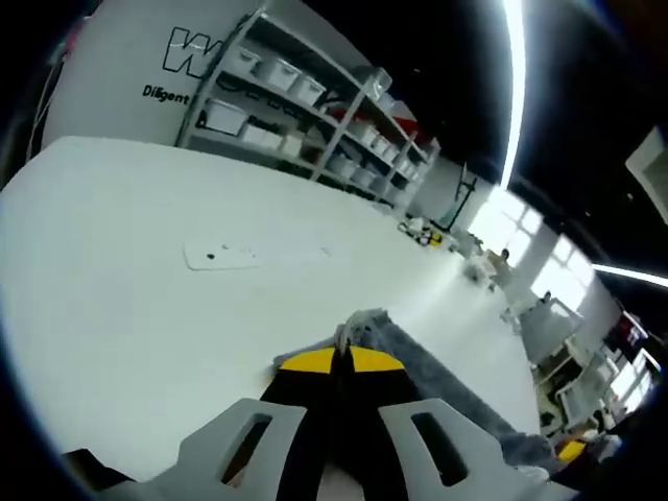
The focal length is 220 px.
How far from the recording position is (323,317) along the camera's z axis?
0.256m

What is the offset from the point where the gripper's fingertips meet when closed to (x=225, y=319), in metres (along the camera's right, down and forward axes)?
(-0.102, 0.015, 0.056)

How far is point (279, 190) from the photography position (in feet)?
2.090

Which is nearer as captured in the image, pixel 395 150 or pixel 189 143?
pixel 189 143

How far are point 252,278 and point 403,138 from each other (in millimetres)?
3675

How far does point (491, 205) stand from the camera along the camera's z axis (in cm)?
465.9

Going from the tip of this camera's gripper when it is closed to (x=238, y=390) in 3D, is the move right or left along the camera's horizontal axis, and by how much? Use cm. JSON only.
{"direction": "left", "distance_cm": 7.2}

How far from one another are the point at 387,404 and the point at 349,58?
3407mm

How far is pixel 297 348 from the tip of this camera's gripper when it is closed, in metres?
0.092

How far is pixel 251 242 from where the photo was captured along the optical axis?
31.6cm

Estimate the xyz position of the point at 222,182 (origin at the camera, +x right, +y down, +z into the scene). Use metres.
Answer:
(-0.282, -0.164, 0.473)

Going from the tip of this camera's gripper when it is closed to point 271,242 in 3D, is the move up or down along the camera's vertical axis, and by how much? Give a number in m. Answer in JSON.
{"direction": "up", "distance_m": 0.061}

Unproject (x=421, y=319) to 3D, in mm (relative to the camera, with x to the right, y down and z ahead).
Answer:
(149, 127, 366)

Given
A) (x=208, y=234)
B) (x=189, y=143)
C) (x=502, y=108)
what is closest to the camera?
(x=208, y=234)

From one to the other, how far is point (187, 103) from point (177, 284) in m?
2.303

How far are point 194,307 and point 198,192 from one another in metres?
0.292

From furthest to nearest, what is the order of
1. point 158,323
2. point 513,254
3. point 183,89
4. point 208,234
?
point 513,254 → point 183,89 → point 208,234 → point 158,323

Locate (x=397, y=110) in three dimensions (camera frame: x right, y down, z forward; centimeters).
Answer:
(111.5, -263.4, 350.0)

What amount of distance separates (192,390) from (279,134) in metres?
2.715

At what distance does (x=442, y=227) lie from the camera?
195.8 cm

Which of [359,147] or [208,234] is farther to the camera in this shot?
[359,147]

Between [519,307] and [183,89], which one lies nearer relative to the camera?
[519,307]

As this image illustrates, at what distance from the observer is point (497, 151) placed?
3.315 metres

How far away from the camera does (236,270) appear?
0.810 ft

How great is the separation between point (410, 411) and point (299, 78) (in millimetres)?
2208

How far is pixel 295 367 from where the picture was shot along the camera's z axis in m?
0.086

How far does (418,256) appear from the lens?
0.788 metres
